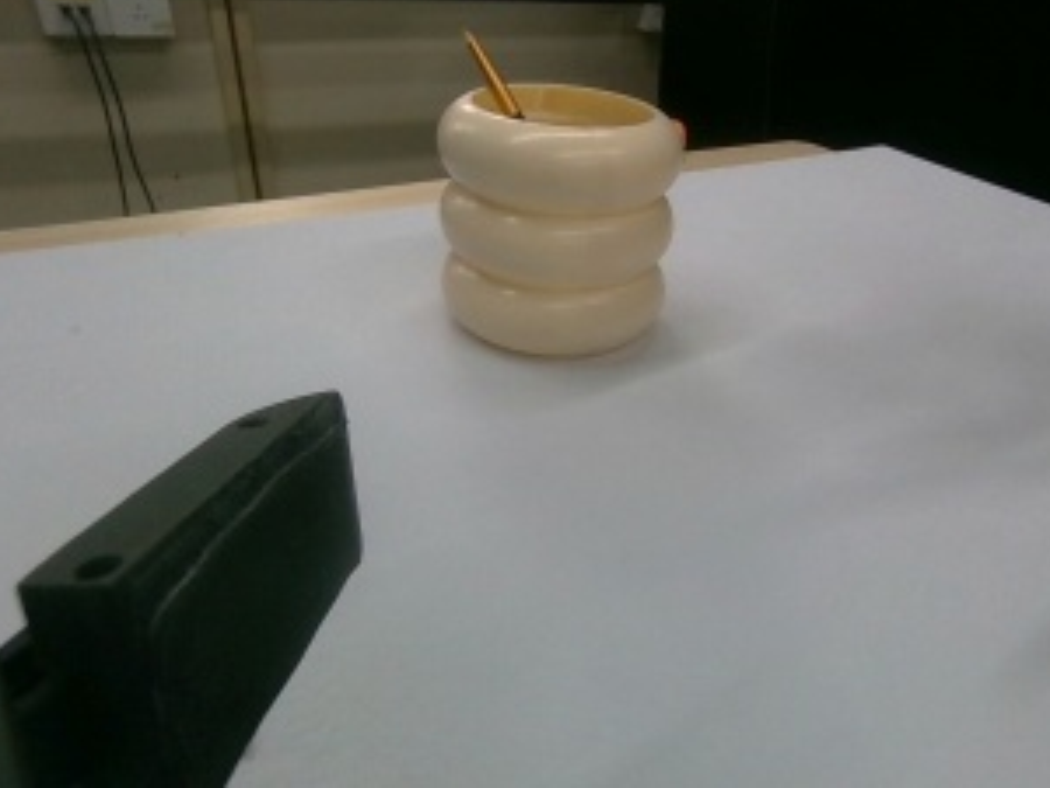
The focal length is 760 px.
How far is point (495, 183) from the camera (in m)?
0.291
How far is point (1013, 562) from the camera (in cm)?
25.1
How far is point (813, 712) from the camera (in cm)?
19.5
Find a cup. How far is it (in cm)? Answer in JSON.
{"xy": [554, 208], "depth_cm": 29.3}
